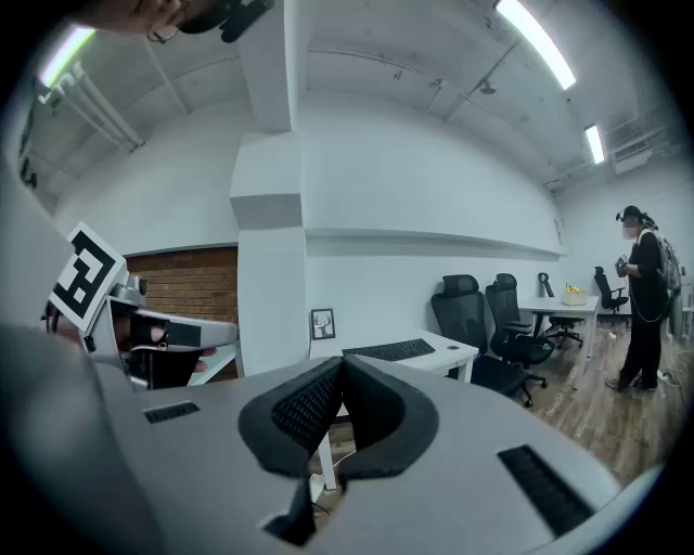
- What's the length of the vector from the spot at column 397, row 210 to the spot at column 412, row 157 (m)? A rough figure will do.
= 0.61
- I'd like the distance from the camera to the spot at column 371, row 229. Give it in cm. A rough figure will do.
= 108
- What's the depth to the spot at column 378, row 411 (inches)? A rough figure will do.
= 3
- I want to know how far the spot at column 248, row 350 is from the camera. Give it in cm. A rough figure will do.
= 84
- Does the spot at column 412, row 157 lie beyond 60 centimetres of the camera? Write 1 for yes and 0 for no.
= 1
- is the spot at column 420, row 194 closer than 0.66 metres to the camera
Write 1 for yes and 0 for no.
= 0
